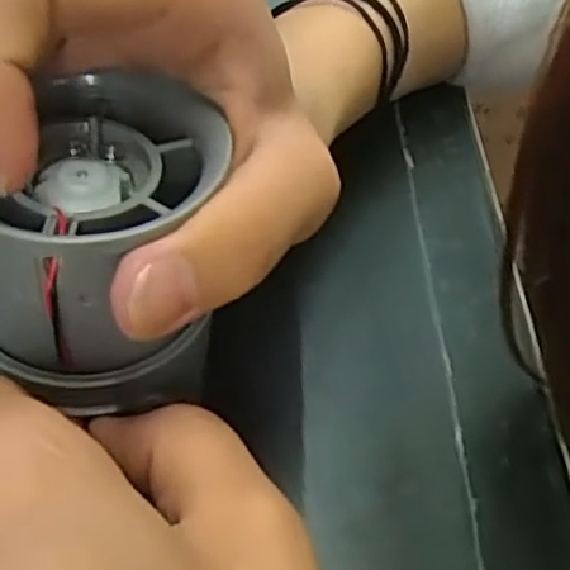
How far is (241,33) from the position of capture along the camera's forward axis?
0.15 metres

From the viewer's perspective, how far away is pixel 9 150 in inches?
4.97

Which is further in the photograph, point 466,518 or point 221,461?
point 466,518

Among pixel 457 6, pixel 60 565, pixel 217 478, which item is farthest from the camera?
pixel 457 6

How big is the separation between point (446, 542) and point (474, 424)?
35mm

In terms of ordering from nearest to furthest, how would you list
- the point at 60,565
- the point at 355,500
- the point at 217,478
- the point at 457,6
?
the point at 60,565 < the point at 217,478 < the point at 355,500 < the point at 457,6

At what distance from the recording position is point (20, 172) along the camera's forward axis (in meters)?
0.13

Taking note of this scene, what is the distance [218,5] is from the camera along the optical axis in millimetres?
145

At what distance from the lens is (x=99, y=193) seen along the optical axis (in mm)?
156

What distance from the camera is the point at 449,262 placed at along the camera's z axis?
261 millimetres

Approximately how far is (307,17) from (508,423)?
128 mm

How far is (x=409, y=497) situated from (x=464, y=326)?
0.189 ft

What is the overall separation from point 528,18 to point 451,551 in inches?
7.33

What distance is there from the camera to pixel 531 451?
0.742 feet

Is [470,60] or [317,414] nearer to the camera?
[317,414]

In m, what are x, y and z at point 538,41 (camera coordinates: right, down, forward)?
(0.092, -0.089, 0.300)

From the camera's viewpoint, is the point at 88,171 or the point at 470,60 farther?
the point at 470,60

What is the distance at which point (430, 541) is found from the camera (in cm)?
20.4

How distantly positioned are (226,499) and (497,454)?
0.11 metres

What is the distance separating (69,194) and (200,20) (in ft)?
0.14

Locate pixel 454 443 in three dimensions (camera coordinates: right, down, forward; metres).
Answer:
(0.044, 0.041, 0.223)

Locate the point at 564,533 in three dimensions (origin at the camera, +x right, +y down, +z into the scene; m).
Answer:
(0.068, 0.060, 0.214)

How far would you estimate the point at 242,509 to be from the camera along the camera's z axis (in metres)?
0.13
